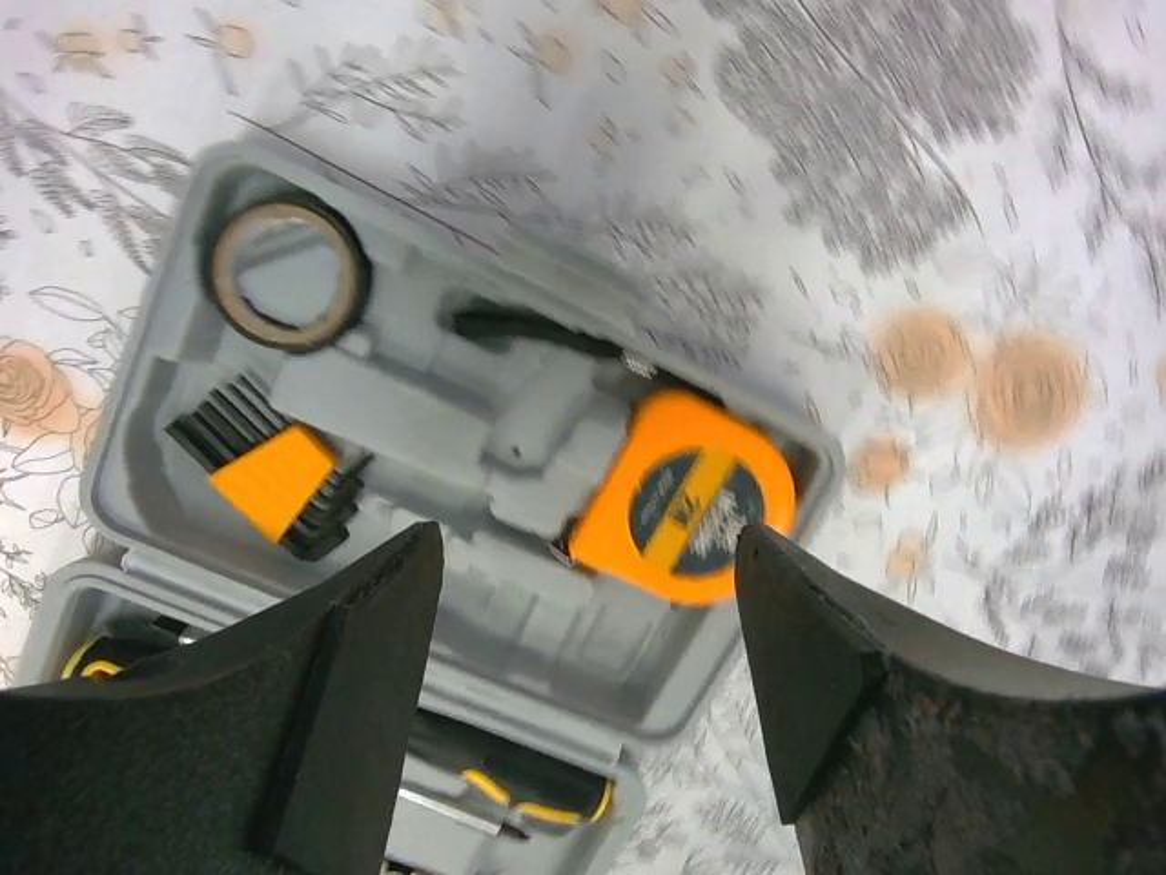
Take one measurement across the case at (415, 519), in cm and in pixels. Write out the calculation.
Actual size: about 20.2 cm
Edges: (115, 384), (729, 661)
Size in the image = sqrt((729 - 115)^2 + (661 - 384)^2) = 674 px
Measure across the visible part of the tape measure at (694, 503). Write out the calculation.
Actual size: about 5.7 cm
Edges: (647, 590), (741, 421)
Size in the image = sqrt((741 - 647)^2 + (590 - 421)^2) = 193 px
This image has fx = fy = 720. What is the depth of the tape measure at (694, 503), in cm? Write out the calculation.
Distance from the camera = focal length * actual size / size in the image = 720 * 5.7 / 193 = 21.3 cm
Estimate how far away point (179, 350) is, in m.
0.197
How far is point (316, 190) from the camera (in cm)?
19.3
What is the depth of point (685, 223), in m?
0.215
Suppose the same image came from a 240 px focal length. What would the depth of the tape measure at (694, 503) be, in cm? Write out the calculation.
Distance from the camera = focal length * actual size / size in the image = 240 * 5.7 / 193 = 7.1 cm
